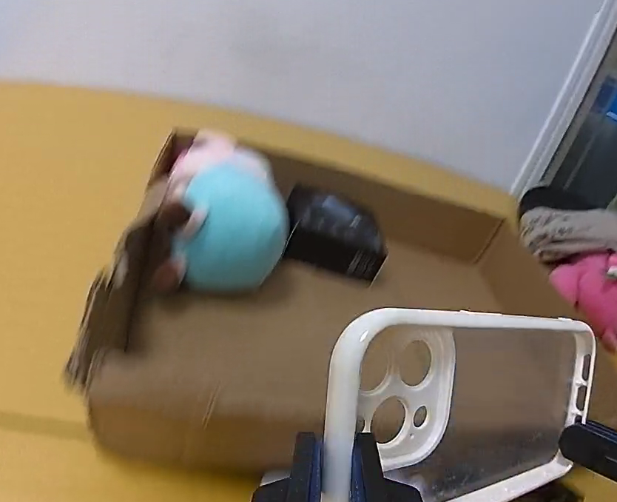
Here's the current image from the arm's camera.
Operator: Checking: how far is the surface at 106,331 from my camera right now, in centimetres? Leave out the unit.
Robot: 24.7
Operator: Checking: how far is the surface at 595,160 from my camera right now, in centimetres? Leave out the unit.
Robot: 104.8
Operator: Checking: how far is the surface at 351,18 from my camera right now, in centimetres? Leave out the unit.
Robot: 86.9
Operator: Checking: how far is the surface at 99,35 from my camera right now, in centimetres? Leave out the unit.
Robot: 78.8
Operator: Checking: how far is the surface at 49,141 from my camera right now, in centimetres? Leave out the unit.
Robot: 57.2
Operator: Checking: how far is the surface at 120,417 from my camera right now, in centimetres? Leave out the unit.
Robot: 20.2
Operator: Camera distance of the surface at 339,113, in centimetres? Leave out the unit.
Robot: 98.8
Operator: How much is the distance from the surface at 339,113 to the surface at 120,417, in centimetres? Leave out the unit.
Robot: 89.1
